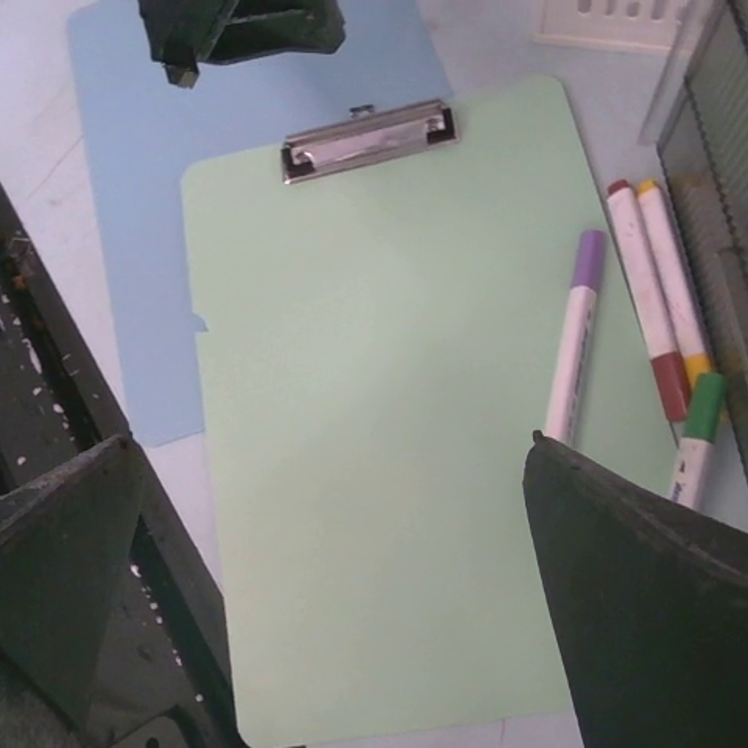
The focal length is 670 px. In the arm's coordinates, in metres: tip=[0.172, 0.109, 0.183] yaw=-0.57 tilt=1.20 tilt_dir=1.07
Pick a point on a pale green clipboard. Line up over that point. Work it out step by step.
Pale green clipboard: pixel (379, 273)
Going straight down, the gripper lands at: (404, 520)
Gap right in the image ≈ -0.009 m
Gap up in the image ≈ 0.127 m
Image right, in the arm's axes = (cos(yaw), sin(yaw)) = (cos(-0.57), sin(-0.57)) = (0.842, -0.540)
Image up, in the arm's axes = (-sin(yaw), cos(yaw)) = (0.540, 0.842)
Move = gap right · image right + gap up · image up = -0.009 · (0.842, -0.540) + 0.127 · (0.540, 0.842) = (0.061, 0.112) m
New position = tip + move = (0.172, 0.109) + (0.061, 0.112) = (0.233, 0.221) m
Distance to move = √(0.061² + 0.112²) = 0.128 m
Lined up to begin with (within 0.02 m)? 0.128 ≥ 0.02, so no
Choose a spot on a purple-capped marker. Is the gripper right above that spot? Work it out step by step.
Purple-capped marker: pixel (586, 279)
Going straight down, the gripper lands at: (404, 520)
Gap right in the image ≈ 0.093 m
Gap up in the image ≈ 0.111 m
Image right, in the arm's axes = (cos(yaw), sin(yaw)) = (cos(-0.57), sin(-0.57)) = (0.842, -0.540)
Image up, in the arm's axes = (-sin(yaw), cos(yaw)) = (0.540, 0.842)
Move = gap right · image right + gap up · image up = 0.093 · (0.842, -0.540) + 0.111 · (0.540, 0.842) = (0.138, 0.043) m
New position = tip + move = (0.172, 0.109) + (0.138, 0.043) = (0.310, 0.152) m
Distance to move = √(0.138² + 0.043²) = 0.145 m
Lined up (within 0.02 m)? 0.145 ≥ 0.02, so no
